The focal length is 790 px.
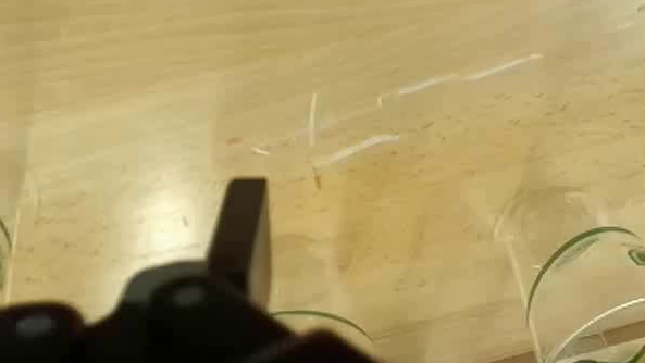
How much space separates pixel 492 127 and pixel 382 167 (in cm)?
5.6

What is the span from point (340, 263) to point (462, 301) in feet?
0.246

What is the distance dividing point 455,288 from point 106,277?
18.1cm

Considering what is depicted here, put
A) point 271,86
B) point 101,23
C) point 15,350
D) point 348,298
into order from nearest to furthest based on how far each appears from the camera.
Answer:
1. point 15,350
2. point 101,23
3. point 271,86
4. point 348,298

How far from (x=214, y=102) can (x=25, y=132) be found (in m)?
0.082

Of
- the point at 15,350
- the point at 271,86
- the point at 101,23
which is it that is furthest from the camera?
the point at 271,86

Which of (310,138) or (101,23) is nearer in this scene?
(101,23)

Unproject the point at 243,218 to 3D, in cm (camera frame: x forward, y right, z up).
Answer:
(14.3, -1.4, -0.7)

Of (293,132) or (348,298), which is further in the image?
(348,298)

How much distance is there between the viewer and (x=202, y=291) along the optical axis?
114mm

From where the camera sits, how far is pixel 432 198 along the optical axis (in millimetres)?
394

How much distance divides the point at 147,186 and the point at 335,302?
0.390 feet

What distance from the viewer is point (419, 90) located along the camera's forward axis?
0.360 metres

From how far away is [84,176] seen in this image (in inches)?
14.52

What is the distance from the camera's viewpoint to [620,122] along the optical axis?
1.245 feet

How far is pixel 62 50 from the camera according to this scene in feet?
1.100

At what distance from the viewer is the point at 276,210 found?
38.9 centimetres

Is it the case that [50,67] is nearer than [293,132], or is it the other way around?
[50,67]

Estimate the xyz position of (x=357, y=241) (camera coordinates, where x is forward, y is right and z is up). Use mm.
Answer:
(404, 18, -31)

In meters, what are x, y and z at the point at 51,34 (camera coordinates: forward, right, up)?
(0.331, -0.110, 0.060)

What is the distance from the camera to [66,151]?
361mm

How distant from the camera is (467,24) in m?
0.344

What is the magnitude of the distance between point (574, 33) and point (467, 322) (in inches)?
6.89
